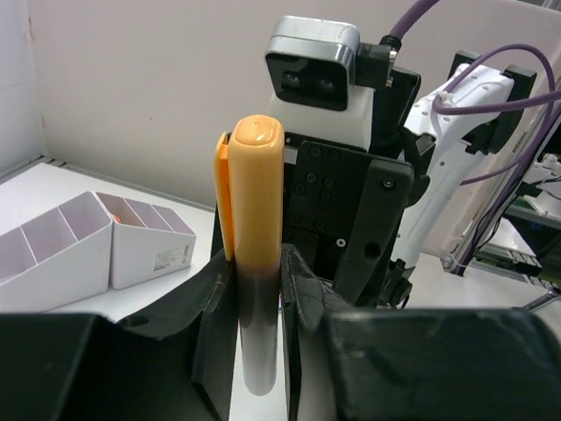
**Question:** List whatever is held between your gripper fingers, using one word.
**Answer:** Marker

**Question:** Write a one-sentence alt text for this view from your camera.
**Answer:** Black gripper fingers hold an orange-capped marker in front of another robot arm, with white compartment trays on a white table.

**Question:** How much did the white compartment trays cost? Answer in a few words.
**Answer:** Can't tell from the photo.

**Question:** Need depth of the point at 270,254 from the camera. Use millimetres. No need to be exact.
**Answer:** Approx. 116 mm.

